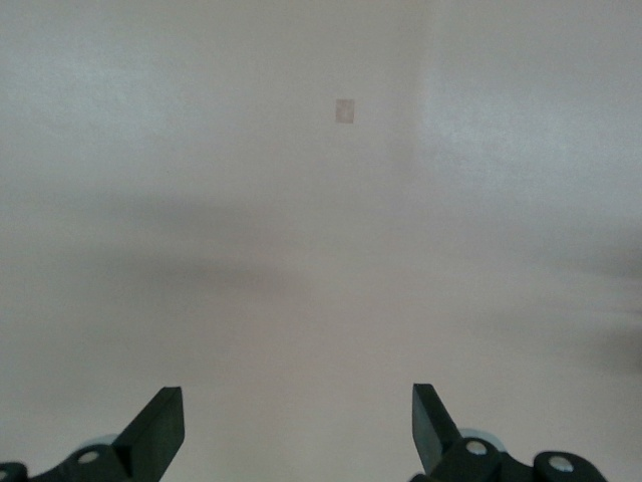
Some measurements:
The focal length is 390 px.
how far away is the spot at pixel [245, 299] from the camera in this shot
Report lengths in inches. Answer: 22.1in
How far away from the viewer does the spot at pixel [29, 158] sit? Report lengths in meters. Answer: 0.531m
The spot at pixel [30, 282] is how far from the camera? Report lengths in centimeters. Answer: 56.7cm
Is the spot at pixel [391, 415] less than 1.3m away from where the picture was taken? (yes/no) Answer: yes
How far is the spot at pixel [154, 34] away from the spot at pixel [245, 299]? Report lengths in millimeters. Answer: 370mm
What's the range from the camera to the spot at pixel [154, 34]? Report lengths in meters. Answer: 0.496m
